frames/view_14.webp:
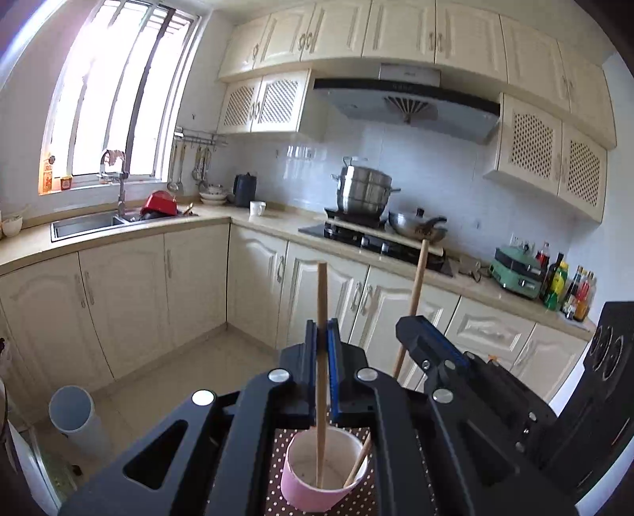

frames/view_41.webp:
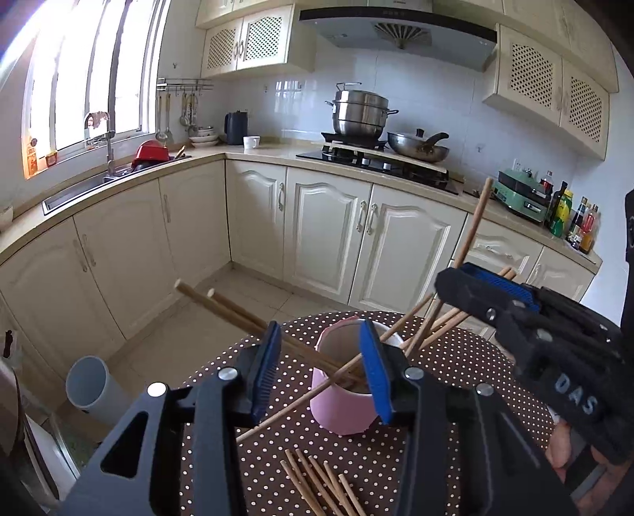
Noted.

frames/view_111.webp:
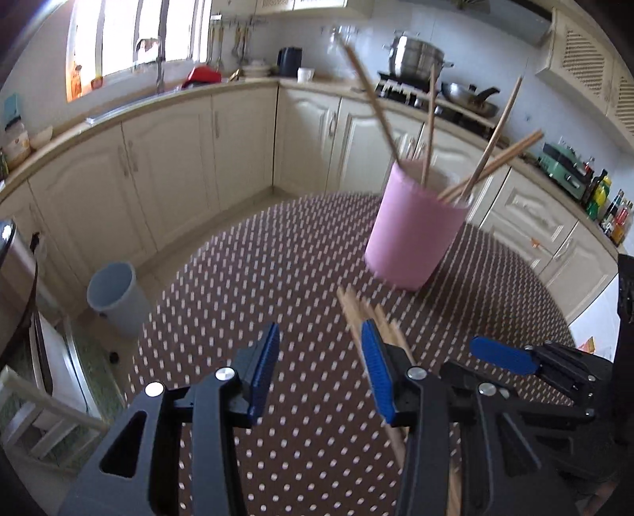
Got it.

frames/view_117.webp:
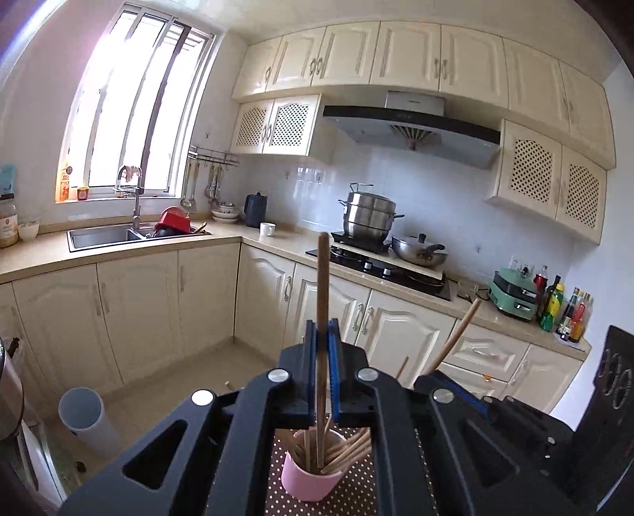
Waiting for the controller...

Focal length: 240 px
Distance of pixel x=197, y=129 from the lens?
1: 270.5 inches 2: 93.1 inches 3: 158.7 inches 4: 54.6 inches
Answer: 4
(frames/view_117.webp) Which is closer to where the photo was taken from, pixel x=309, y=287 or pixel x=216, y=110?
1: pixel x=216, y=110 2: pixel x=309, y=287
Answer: 2
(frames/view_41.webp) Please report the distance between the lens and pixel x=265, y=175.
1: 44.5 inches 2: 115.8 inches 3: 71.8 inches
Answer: 1
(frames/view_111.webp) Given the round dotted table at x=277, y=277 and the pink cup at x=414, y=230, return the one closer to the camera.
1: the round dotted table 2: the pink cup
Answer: 2
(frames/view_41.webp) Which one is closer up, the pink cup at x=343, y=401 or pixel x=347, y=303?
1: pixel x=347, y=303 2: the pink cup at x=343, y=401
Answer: 2
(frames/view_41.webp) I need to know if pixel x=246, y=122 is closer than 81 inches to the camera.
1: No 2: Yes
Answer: 2
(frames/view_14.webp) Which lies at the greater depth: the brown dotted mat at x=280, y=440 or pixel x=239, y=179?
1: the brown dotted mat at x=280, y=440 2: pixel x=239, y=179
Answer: 2
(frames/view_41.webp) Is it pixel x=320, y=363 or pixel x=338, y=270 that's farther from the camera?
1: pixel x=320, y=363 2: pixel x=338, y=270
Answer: 2
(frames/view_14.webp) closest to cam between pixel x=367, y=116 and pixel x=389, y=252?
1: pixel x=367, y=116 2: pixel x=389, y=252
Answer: 2
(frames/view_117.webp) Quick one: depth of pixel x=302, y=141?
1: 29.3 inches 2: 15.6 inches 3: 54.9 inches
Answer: 3
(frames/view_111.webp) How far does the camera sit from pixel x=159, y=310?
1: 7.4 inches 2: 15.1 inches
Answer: 1
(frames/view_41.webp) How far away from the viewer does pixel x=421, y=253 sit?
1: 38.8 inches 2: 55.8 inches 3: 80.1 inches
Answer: 1
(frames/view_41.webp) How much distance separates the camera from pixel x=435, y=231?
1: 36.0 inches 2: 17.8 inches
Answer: 1
